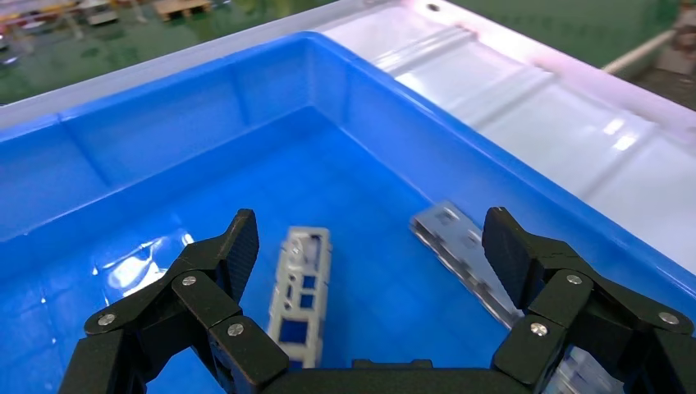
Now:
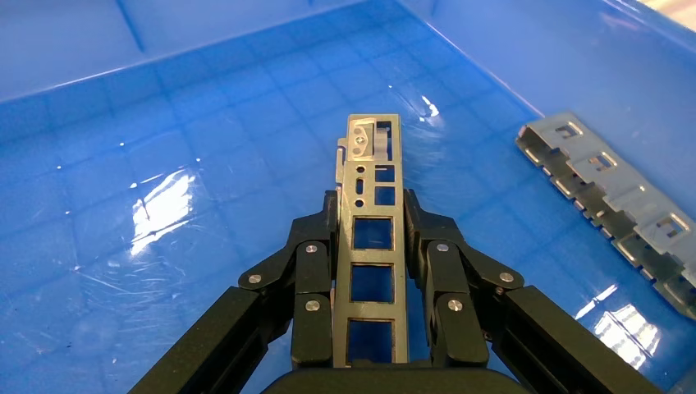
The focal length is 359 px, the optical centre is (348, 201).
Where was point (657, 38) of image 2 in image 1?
[487, 158]
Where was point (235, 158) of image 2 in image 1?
hidden
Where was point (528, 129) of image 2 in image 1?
[415, 220]
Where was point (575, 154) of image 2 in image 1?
[450, 237]
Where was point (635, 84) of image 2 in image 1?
[483, 185]
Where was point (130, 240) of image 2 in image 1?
hidden
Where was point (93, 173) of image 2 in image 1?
[75, 298]
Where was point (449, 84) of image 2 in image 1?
[361, 182]
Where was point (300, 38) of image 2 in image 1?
[240, 154]
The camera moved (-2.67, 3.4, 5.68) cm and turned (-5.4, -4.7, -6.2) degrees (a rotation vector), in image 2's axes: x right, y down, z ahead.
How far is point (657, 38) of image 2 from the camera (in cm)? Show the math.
In image 1: (487, 158)
Lens distortion: small
With the camera's turn undone = (487, 158) rotated by (5.4, 4.7, 6.2) degrees = (530, 139)
Shift in x = 530 - 657 = -127 px
Pixels from centre = 530 - 348 = 182 px
Depth = (focal length * move right - pixels from centre * move ahead) / shift = (359 * (-2.67) - 182 * 5.68) / (-127) = (-958.53 - 1033.76) / (-127) = -1992.29 / (-127) = 15.7 cm
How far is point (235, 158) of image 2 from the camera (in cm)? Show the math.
In image 1: hidden, so can't triangulate
Estimated depth: about 18.1 cm
